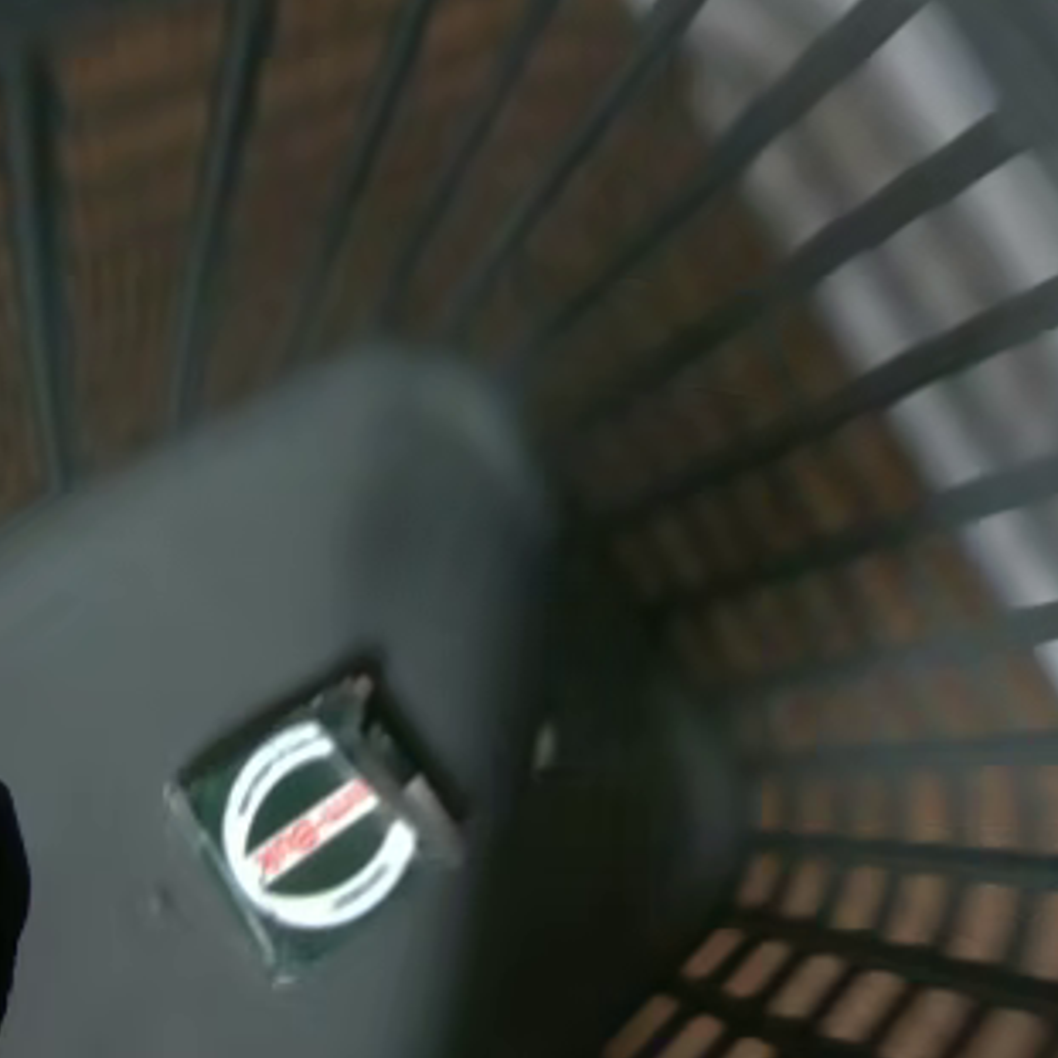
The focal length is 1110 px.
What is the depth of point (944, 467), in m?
0.269
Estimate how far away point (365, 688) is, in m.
0.353
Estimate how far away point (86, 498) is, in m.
0.325
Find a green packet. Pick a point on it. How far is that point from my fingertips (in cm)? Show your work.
Where the fingertips would meet: at (542, 845), depth ≈ 9.5 cm
Green packet: at (307, 797), depth ≈ 33.7 cm
Ahead = object depth − fingertip depth = 33.7 − 9.5 = 24.2 cm
Right of the fingertips ≈ -7.4 cm
Down from the fingertips ≈ 7.1 cm
Distance = √(ahead² + right² + down²) = √(24.2² + (-7.4)² + 7.1²) = 26.3 cm
